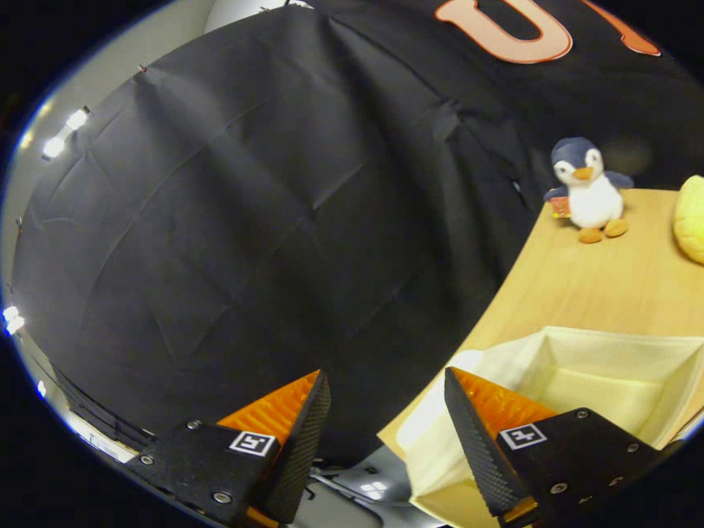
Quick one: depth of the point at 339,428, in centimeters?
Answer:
Around 78 centimeters.
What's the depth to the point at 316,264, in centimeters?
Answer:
Around 71 centimeters.
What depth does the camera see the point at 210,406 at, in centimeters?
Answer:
Around 62 centimeters.
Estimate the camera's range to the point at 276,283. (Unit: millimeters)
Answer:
Around 676 millimeters.
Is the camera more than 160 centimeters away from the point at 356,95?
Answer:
No.
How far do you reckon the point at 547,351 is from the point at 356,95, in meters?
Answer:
Around 0.87 meters.
